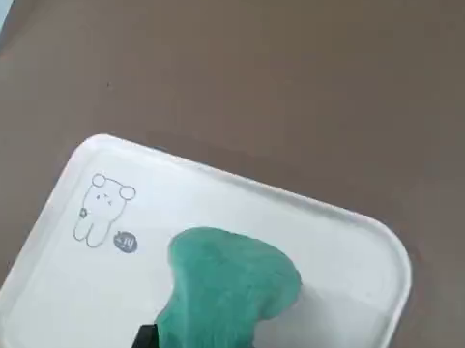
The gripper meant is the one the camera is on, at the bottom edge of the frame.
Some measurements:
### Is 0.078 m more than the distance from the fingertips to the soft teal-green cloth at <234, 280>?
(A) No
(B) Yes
(B) Yes

